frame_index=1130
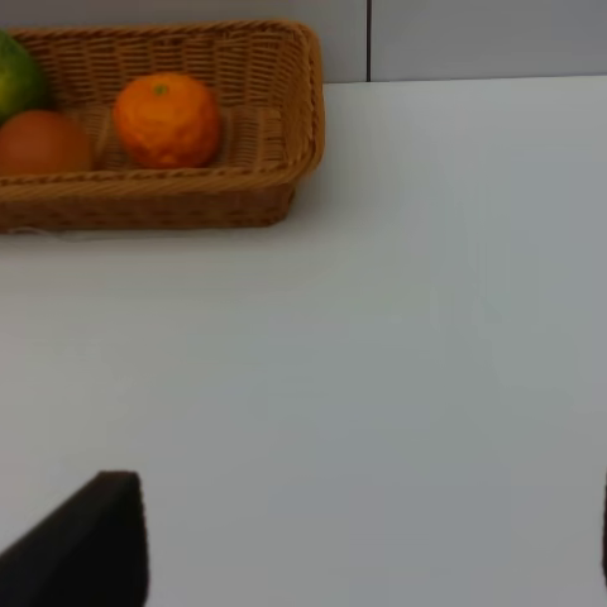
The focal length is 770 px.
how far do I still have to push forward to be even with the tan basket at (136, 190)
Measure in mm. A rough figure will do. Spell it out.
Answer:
three hundred eighty-one millimetres
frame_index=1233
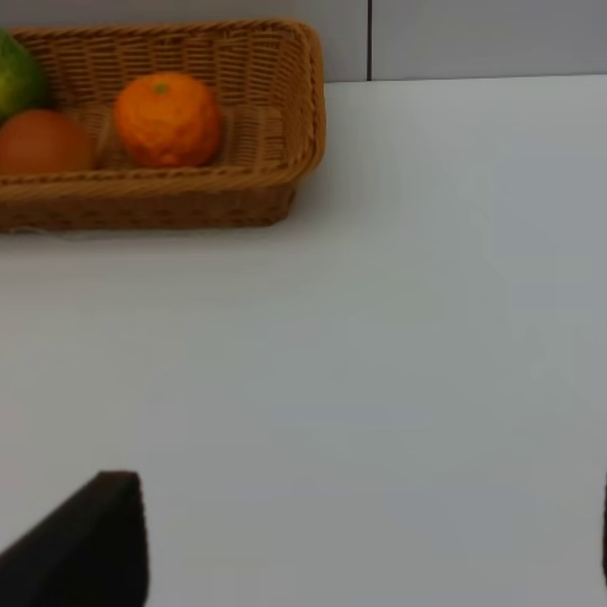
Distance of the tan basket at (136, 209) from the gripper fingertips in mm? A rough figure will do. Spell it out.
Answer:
four hundred thirty-eight millimetres
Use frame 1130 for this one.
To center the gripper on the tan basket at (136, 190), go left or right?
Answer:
left
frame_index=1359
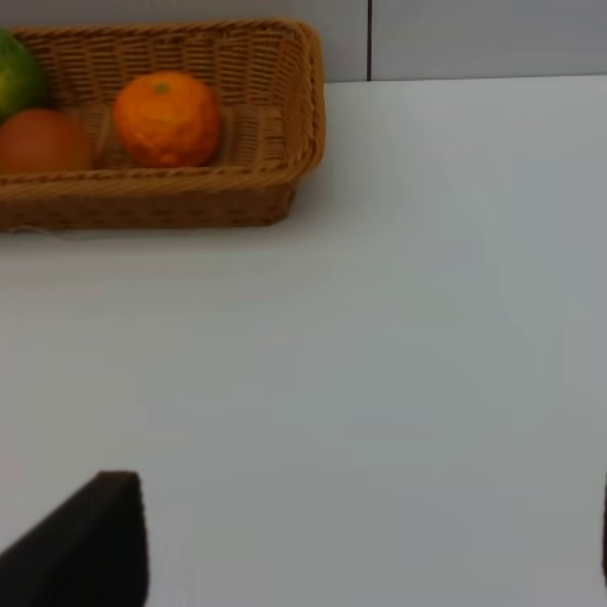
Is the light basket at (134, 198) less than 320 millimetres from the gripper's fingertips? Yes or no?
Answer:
no
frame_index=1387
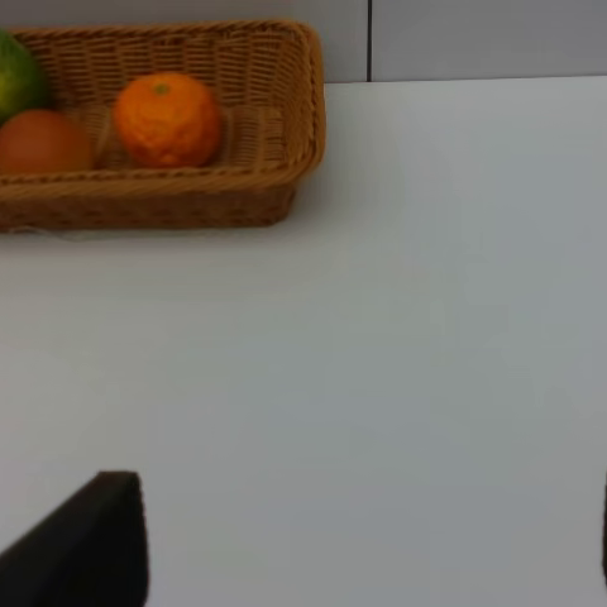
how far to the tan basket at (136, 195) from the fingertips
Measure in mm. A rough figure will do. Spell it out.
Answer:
four hundred six millimetres
